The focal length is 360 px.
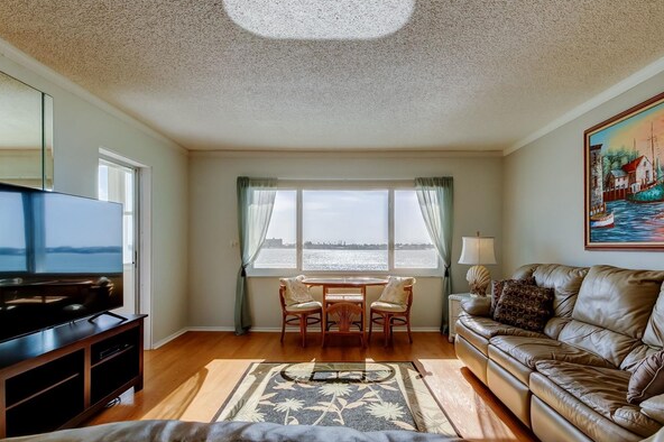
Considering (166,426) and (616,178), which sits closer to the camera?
(166,426)

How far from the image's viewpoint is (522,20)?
6.55ft

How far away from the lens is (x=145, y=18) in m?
2.03

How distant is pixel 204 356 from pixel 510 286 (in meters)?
3.31

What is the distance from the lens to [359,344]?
445cm

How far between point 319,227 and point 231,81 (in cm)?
276

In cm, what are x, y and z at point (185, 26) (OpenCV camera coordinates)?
(-85, -114, 211)

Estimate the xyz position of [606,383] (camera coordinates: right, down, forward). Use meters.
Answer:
(1.52, 0.89, 1.96)

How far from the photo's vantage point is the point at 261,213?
5140 millimetres

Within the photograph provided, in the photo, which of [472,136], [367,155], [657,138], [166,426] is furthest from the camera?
[367,155]

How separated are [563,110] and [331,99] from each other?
7.57 ft

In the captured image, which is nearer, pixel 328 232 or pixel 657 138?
pixel 657 138

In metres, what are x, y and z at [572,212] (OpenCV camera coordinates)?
(2.39, -0.08, 3.51)

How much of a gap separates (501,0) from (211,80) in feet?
6.87

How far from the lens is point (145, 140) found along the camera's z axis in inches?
162

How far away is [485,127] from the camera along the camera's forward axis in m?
4.03

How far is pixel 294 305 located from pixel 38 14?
11.6 feet

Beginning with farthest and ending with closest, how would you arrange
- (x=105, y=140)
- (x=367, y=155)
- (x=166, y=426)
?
(x=367, y=155), (x=105, y=140), (x=166, y=426)

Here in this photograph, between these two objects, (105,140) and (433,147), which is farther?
(433,147)

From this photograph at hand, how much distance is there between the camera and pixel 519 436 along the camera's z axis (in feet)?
7.80

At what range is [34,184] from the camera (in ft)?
8.31

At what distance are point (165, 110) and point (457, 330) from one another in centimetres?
370

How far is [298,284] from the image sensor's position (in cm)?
474
